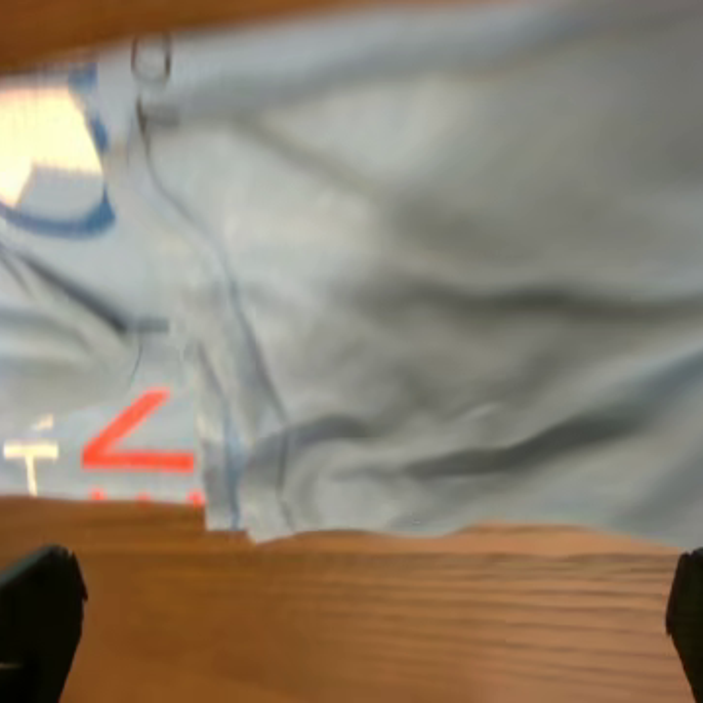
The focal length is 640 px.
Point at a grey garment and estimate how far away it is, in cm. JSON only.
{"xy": [543, 315], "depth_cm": 19.6}
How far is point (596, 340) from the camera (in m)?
0.19
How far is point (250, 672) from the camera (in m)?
0.30
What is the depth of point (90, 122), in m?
0.20
